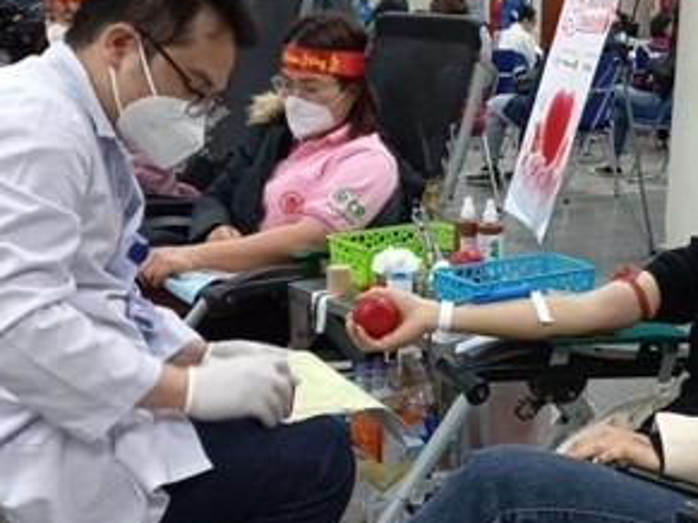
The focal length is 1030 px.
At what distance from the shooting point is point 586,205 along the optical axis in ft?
19.9

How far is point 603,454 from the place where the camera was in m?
1.35

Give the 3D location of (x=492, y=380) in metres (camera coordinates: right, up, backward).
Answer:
(0.22, -0.18, -1.55)

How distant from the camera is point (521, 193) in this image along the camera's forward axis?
2.92 meters

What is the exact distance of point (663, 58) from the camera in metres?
7.30

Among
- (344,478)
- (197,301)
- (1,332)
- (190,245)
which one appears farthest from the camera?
(190,245)

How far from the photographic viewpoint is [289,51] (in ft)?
7.74

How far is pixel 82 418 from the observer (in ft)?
4.34

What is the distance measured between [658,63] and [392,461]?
581 centimetres

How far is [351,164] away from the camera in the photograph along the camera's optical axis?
2.30 metres

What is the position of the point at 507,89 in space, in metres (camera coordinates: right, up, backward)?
(1.16, 1.25, -7.48)

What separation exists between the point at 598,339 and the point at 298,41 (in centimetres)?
108

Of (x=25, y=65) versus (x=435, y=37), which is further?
(x=435, y=37)

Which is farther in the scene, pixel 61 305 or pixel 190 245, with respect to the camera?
pixel 190 245

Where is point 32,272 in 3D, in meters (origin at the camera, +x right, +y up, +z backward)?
(-0.36, -0.01, -1.27)

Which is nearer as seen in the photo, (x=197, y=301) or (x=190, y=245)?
(x=197, y=301)

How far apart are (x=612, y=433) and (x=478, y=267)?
1.65 ft

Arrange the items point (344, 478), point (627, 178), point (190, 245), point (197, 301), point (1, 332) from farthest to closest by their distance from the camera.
point (627, 178) → point (190, 245) → point (197, 301) → point (344, 478) → point (1, 332)

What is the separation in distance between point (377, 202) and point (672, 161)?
98.5 inches

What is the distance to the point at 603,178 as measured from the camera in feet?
23.0

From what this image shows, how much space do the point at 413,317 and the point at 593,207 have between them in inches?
179

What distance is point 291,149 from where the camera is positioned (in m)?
2.54

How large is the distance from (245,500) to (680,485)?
60 cm
